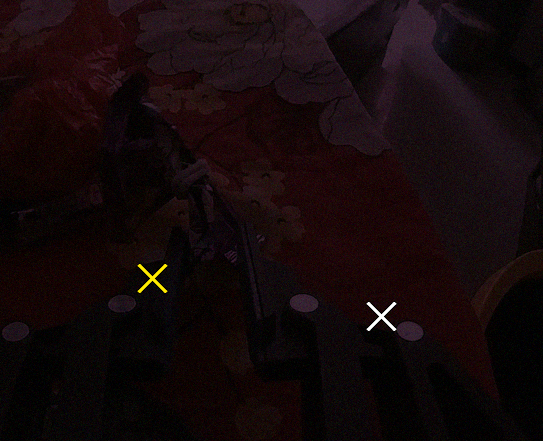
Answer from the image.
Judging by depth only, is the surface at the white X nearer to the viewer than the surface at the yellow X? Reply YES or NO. NO
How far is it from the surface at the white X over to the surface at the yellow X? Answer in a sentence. That's roughly 0.095 m.
